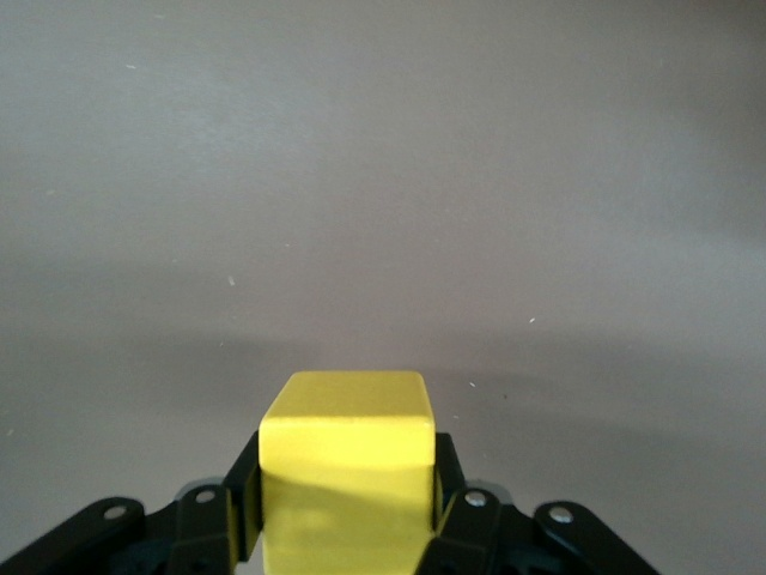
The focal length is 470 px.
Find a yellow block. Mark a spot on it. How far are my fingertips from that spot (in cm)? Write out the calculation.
Where the fingertips would meet: at (355, 458), depth ≈ 16.4 cm
Yellow block: at (344, 436), depth ≈ 13.1 cm
Forward = object depth − fingertip depth = 13.1 − 16.4 = -3.3 cm
Right of the fingertips ≈ -0.1 cm
Down from the fingertips ≈ -1.8 cm
Straight-line distance = √(forward² + right² + down²) = √((-3.3)² + (-0.1)² + (-1.8)²) = 3.8 cm
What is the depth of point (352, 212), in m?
0.285
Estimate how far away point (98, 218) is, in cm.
29.5
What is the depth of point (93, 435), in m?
0.317
